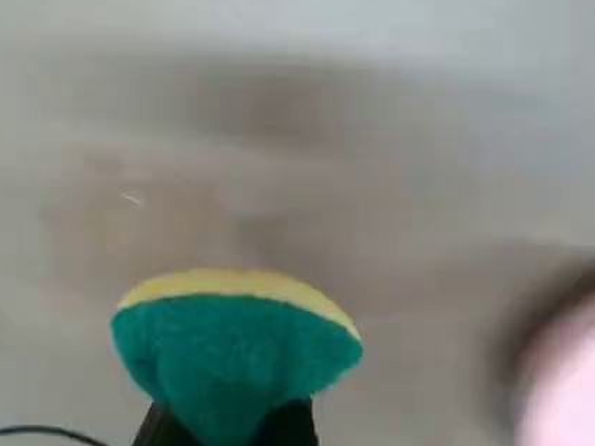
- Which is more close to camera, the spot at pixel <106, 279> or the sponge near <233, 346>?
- the sponge near <233, 346>
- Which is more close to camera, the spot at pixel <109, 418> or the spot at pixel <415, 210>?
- the spot at pixel <415, 210>
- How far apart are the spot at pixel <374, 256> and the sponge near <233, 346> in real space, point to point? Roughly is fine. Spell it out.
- one hundred sixty-two millimetres
